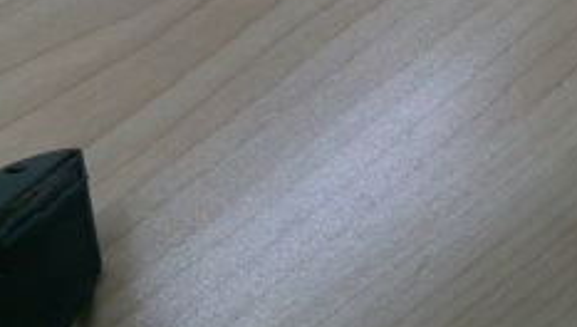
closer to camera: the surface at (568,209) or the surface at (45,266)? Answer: The surface at (45,266)
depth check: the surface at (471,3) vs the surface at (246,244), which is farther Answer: The surface at (471,3)
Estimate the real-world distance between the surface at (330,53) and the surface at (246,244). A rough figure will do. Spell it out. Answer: Forty-five millimetres
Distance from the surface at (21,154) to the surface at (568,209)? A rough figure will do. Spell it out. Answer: One hundred six millimetres
